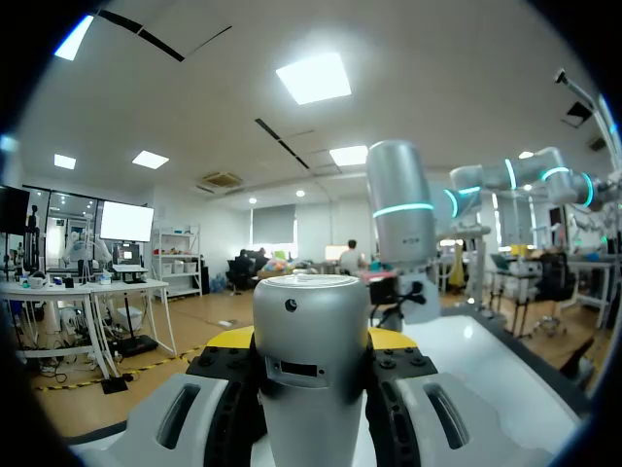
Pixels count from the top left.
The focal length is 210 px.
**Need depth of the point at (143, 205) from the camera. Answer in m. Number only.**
3.62

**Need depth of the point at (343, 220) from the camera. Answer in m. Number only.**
5.12

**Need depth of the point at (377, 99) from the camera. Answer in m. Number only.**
1.85

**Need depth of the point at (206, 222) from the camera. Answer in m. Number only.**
4.90

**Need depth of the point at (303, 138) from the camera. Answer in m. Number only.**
2.74

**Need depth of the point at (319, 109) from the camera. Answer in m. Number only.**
2.07

